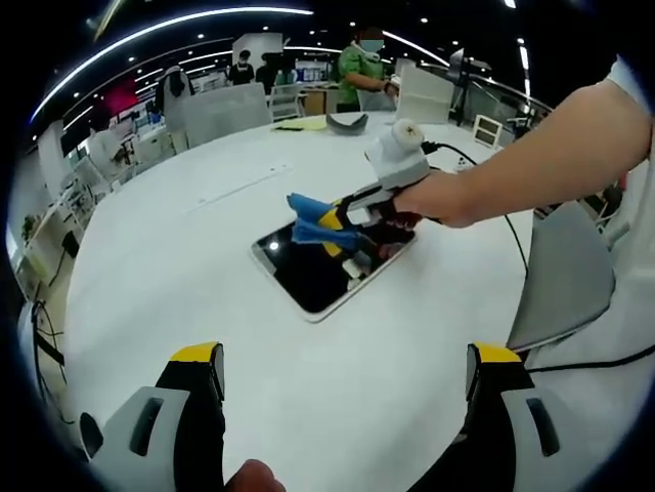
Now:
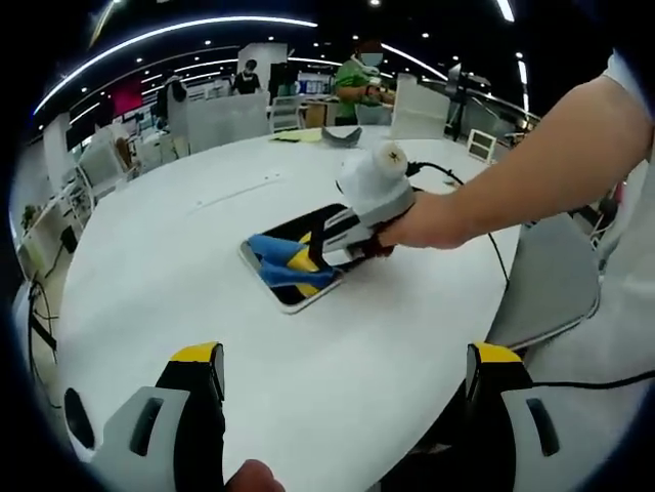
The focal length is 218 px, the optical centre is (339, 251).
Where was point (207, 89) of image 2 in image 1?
[202, 83]
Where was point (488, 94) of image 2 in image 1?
[489, 79]
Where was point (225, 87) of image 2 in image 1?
[221, 79]
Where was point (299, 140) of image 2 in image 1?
[303, 129]
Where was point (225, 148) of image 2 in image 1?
[226, 140]
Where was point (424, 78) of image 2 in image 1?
[423, 63]
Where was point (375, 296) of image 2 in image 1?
[400, 295]
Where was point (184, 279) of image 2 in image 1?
[192, 285]
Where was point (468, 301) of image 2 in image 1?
[490, 296]
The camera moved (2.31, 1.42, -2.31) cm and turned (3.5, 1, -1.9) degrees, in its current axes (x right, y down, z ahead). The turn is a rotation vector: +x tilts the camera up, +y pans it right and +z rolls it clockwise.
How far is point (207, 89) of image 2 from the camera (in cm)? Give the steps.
Same point in image 1: (202, 83)
Lens distortion: too large to triangulate
Depth by eye ≈ 367.6 cm
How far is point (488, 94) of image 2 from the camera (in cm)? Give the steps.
Same point in image 1: (489, 79)
Lens distortion: too large to triangulate
Depth by eye ≈ 379.4 cm
